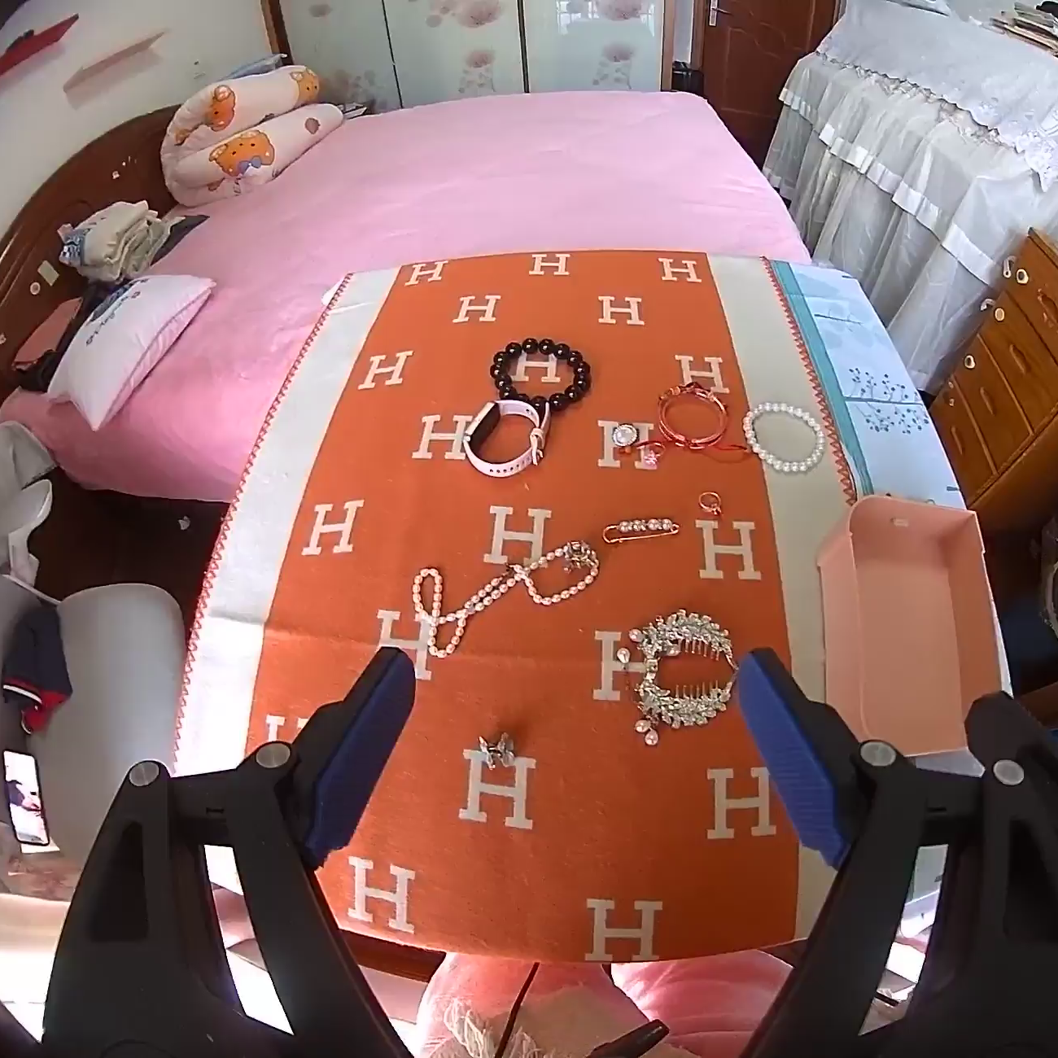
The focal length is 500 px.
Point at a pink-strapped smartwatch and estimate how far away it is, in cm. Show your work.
Pixel: (493, 409)
Opposite edges: (466, 431), (544, 444)
Apparent size = √((544 - 466)² + (444 - 431)²) = 79 px
Physical size ≈ 6.3 cm
Distance from the camera = focal length × physical size / apparent size = 500 × 6.3 / 79 = 39.9 cm
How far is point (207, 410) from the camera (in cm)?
67.0
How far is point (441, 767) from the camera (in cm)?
27.8
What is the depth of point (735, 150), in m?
1.087
